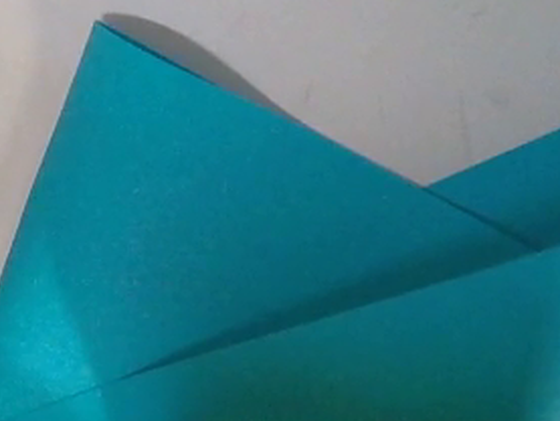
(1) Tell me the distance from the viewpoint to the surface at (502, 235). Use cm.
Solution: about 7.4 cm
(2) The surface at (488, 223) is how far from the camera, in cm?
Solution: about 7.5 cm
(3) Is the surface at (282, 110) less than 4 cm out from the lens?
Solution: no
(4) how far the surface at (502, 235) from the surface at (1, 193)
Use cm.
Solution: about 6.4 cm
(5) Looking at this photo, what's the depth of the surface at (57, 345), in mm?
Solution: about 96 mm
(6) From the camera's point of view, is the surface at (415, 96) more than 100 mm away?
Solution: no
